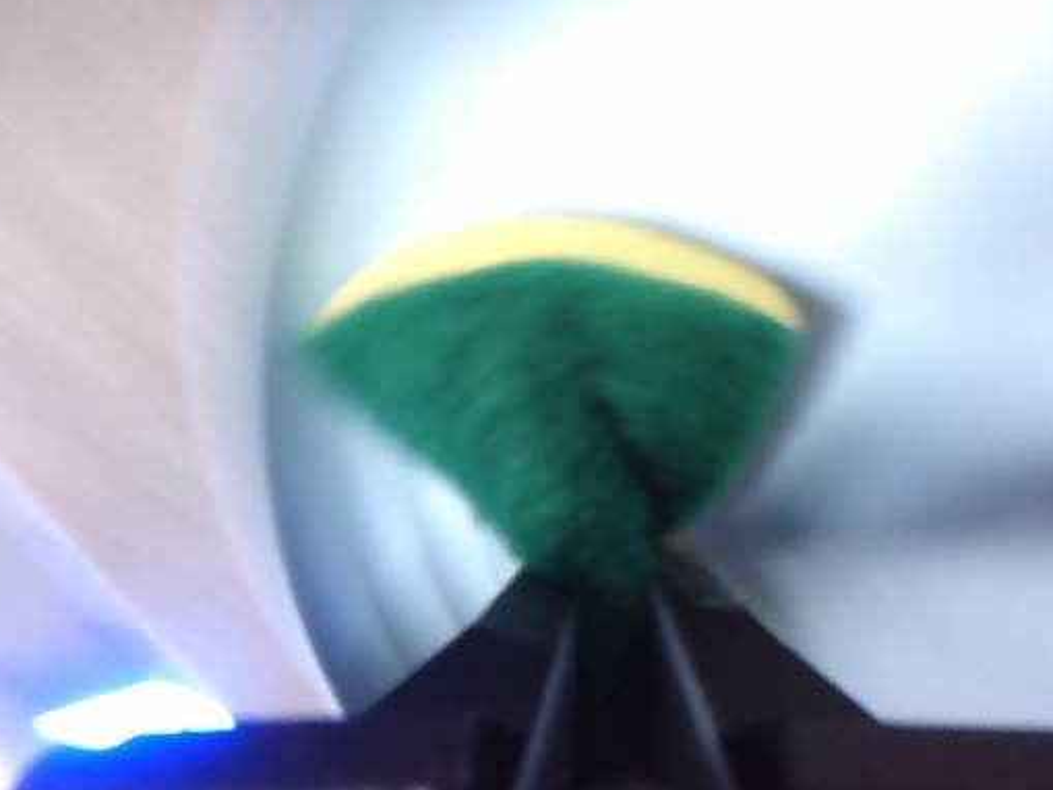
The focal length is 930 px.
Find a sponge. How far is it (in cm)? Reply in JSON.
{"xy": [588, 369], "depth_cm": 14.7}
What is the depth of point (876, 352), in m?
0.163
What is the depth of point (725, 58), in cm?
14.4
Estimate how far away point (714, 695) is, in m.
0.084
